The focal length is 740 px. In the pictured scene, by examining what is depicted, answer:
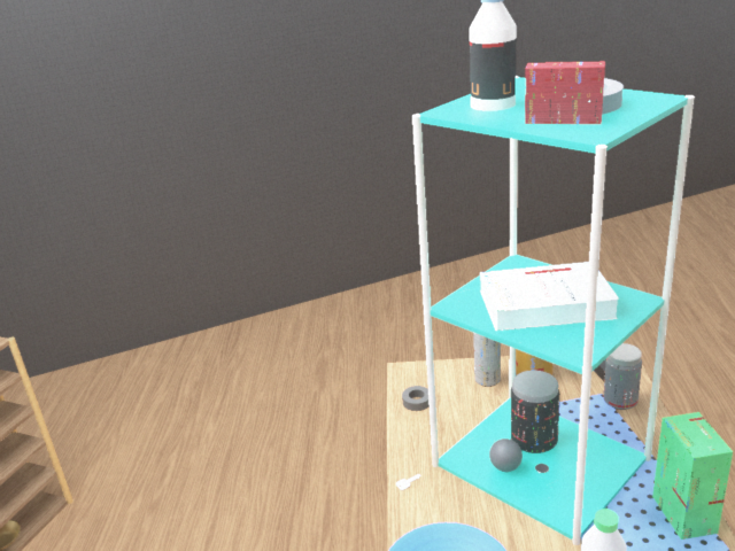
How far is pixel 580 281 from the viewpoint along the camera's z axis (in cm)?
114.9

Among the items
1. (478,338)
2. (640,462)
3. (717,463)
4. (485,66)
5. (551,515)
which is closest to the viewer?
(485,66)

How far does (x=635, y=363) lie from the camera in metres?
1.371

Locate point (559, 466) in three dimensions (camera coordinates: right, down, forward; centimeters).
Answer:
(33.4, 33.2, 128.8)

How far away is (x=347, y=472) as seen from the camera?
268.0cm

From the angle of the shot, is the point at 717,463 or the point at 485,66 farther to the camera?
the point at 717,463

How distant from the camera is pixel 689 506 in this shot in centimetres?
110.7

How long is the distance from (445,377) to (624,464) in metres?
0.414

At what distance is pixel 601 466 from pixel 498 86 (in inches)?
26.91

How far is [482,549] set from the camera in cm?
113.9

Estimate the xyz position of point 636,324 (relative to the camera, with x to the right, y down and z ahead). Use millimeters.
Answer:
(396, 72, 1092)

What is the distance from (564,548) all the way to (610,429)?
0.304 metres

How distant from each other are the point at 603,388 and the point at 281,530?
1381mm

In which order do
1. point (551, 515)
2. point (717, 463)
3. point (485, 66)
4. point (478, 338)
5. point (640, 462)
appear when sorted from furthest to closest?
point (478, 338), point (640, 462), point (551, 515), point (717, 463), point (485, 66)

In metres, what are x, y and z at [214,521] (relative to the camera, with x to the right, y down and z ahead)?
(-0.521, 0.837, 2.522)

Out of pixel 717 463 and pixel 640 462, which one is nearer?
pixel 717 463

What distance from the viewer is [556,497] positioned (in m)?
1.225

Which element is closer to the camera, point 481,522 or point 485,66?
point 485,66

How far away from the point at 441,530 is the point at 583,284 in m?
0.447

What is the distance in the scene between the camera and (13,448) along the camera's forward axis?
2510 millimetres

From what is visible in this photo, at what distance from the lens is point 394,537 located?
1191 millimetres

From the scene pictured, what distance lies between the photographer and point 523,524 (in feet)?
3.915

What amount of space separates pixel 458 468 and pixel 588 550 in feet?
1.126
